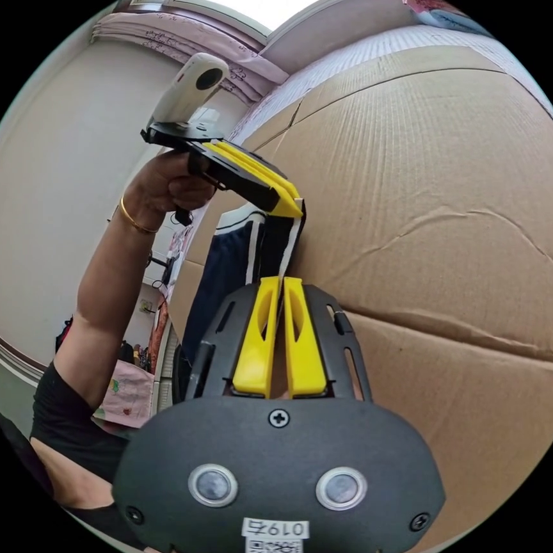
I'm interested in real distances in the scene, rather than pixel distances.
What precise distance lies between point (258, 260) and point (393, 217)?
24.1 cm

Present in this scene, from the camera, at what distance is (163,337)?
1.432 m

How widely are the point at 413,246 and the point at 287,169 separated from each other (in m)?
0.463

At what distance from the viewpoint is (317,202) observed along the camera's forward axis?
0.357 m

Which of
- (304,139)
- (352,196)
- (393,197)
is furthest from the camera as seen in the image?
(304,139)

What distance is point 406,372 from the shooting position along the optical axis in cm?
15.1

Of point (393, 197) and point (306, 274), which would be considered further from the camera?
point (306, 274)

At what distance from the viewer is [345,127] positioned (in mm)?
369

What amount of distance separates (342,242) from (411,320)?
159 mm

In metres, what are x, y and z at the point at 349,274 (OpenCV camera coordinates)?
(0.107, -0.004, 0.252)

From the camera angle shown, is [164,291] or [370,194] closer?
[370,194]

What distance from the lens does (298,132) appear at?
1.881ft

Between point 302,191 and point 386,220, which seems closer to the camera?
point 386,220

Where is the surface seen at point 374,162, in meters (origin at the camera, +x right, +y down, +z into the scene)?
(0.185, -0.217, 0.271)

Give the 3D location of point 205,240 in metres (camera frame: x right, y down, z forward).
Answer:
(-0.382, -0.197, 0.916)

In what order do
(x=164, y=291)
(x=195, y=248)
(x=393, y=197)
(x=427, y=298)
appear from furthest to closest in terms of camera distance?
(x=164, y=291) → (x=195, y=248) → (x=393, y=197) → (x=427, y=298)

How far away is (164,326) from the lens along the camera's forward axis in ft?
4.719

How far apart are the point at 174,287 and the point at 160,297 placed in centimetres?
91.1

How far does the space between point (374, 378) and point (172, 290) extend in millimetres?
1401

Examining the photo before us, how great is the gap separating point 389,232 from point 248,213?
32.7cm

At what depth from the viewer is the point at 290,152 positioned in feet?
1.806

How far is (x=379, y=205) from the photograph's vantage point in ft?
0.798

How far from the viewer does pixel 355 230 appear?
26.6cm
